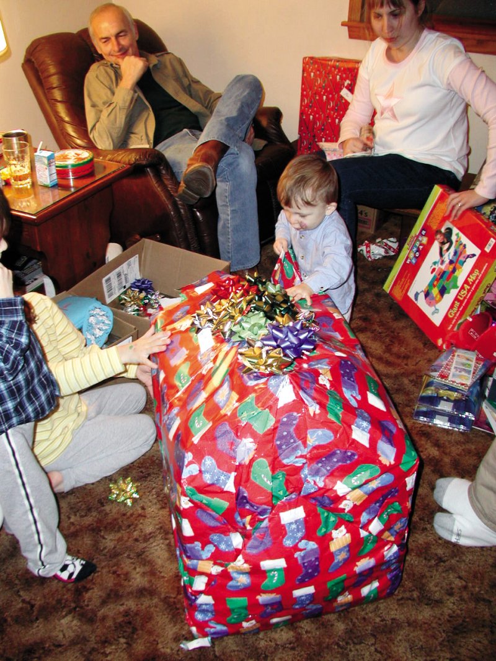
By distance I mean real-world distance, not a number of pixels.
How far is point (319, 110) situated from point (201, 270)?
141cm

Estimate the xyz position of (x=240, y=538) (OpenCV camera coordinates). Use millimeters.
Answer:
(-15, 429, 1152)

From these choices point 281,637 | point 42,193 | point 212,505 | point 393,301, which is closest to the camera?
point 212,505

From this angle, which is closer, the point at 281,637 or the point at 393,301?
the point at 281,637

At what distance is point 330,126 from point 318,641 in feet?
8.13

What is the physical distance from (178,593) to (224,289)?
0.78m

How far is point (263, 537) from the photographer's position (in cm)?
113

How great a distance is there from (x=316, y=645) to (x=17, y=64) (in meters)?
2.83

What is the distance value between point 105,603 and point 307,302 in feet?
3.00

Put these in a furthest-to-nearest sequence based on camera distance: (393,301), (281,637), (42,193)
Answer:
(393,301) → (42,193) → (281,637)

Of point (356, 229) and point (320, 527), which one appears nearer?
point (320, 527)

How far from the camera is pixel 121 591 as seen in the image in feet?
4.63

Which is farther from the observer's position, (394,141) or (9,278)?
(394,141)

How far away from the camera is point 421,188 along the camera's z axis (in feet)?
7.27

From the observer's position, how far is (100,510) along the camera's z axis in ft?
5.27

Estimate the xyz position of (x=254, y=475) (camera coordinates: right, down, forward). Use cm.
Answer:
(1, 29, 111)

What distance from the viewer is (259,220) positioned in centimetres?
265

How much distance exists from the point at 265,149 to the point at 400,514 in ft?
6.74

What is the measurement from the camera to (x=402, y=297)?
2.37m

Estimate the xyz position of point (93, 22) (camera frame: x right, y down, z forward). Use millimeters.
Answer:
(-683, -1361, 2465)

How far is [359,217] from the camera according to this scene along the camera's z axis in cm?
296

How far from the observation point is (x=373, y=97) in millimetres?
2307

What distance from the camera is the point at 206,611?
1.22 metres
